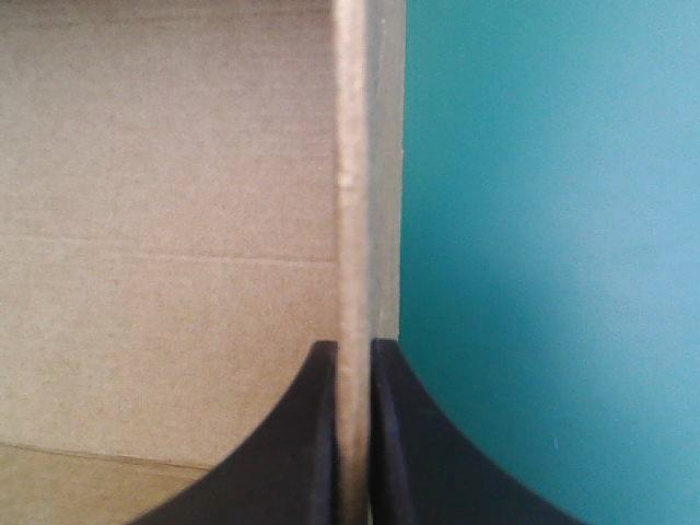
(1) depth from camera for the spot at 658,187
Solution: 327 millimetres.
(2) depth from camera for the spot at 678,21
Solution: 345 millimetres.
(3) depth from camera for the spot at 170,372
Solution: 185 millimetres.
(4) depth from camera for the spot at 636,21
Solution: 357 millimetres.
